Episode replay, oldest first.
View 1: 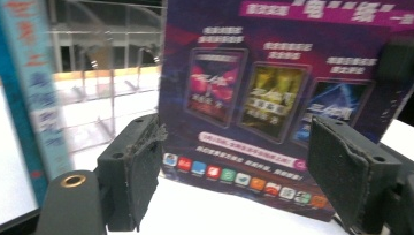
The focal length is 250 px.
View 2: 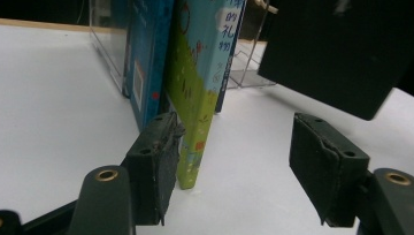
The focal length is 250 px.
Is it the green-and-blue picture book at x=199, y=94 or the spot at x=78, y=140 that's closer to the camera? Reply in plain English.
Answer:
Looking at the green-and-blue picture book at x=199, y=94 and the spot at x=78, y=140, what sits nearer the lens is the green-and-blue picture book at x=199, y=94.
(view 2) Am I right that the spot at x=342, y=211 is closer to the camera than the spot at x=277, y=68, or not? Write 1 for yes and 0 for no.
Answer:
1
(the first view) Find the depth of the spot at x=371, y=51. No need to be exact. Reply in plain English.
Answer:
Relative to the camera, the spot at x=371, y=51 sits at a depth of 17 cm.
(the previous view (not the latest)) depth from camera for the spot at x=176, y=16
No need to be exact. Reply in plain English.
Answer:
From the lens, the spot at x=176, y=16 is about 19 cm away.
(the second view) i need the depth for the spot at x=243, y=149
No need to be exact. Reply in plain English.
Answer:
The spot at x=243, y=149 lies at roughly 24 cm from the camera.
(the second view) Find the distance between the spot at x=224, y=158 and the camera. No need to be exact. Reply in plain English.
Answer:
From the lens, the spot at x=224, y=158 is about 22 cm away.
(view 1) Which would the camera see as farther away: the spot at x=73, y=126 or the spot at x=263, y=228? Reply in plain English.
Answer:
Of the spot at x=73, y=126 and the spot at x=263, y=228, the one with the larger depth is the spot at x=73, y=126.
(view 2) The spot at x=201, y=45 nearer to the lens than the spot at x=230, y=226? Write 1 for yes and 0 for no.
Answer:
1
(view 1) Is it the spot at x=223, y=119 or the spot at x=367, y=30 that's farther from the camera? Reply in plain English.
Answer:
Of the spot at x=223, y=119 and the spot at x=367, y=30, the more remote from the camera is the spot at x=223, y=119.
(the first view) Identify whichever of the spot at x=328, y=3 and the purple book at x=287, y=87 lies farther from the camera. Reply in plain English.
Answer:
Of the spot at x=328, y=3 and the purple book at x=287, y=87, the more distant from the viewpoint is the purple book at x=287, y=87.
